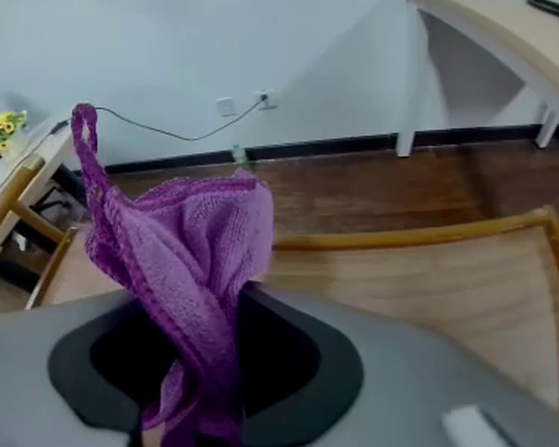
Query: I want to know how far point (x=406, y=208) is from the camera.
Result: 901mm
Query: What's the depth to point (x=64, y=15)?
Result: 365mm
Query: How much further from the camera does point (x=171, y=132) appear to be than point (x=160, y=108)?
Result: 141mm
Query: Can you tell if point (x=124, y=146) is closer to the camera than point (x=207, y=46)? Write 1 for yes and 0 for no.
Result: 0
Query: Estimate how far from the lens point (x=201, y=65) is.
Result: 693mm
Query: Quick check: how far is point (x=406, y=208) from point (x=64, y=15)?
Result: 1716mm
